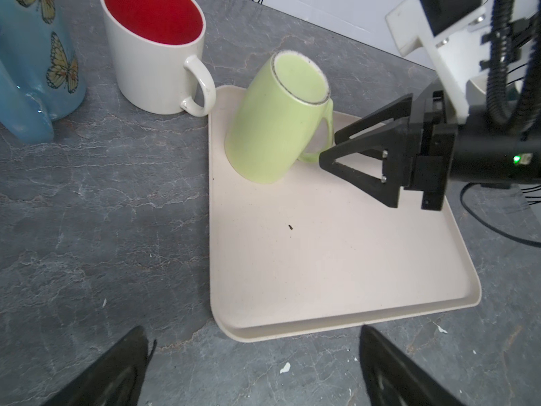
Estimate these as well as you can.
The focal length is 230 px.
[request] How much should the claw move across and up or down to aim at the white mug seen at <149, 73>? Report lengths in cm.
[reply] Left 9.4 centimetres and up 9.5 centimetres.
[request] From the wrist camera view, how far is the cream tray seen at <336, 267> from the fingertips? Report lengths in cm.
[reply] ~19.1 centimetres.
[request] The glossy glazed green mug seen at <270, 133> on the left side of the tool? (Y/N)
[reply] N.
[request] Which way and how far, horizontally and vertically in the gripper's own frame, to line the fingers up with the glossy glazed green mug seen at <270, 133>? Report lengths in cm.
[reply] Right 1.4 centimetres and up 4.9 centimetres.
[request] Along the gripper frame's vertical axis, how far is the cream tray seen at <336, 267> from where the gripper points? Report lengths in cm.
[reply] Down 9.0 centimetres.
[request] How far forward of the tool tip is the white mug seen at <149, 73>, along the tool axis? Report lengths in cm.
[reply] ~16.9 centimetres.
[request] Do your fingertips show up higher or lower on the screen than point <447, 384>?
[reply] Higher.
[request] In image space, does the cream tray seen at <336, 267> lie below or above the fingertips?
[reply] Above.
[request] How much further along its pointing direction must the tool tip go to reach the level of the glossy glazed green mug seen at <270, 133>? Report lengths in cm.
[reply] ~14.9 centimetres.
